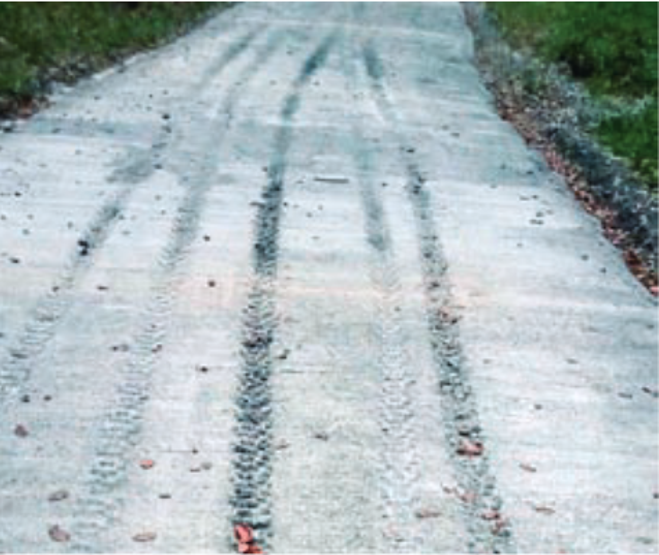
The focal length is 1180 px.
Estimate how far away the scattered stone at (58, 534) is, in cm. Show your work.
Endpoints: (48, 534), (69, 534)
Actual size ≈ 10.0 cm
Size in pixels = 69 − 48 = 21 px
Depth = focal length × actual size / size in pixels = 1180 × 10.0 / 21 = 561.9 cm
